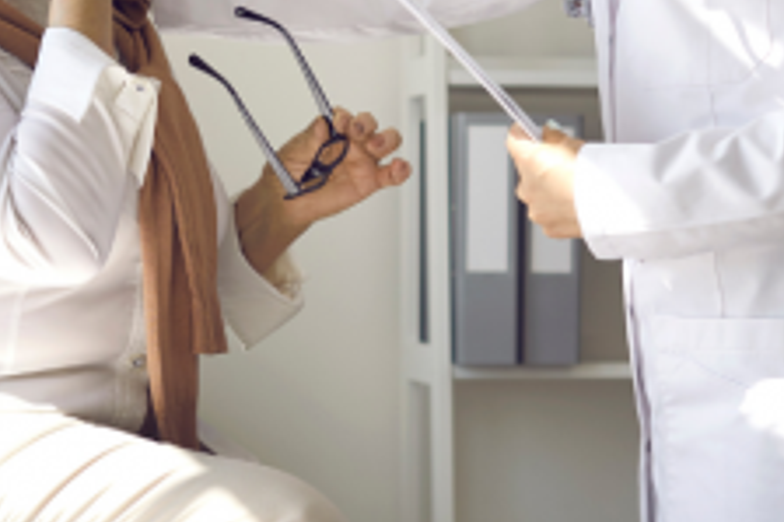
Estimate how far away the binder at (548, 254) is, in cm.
239.1
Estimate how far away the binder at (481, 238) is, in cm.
237.1
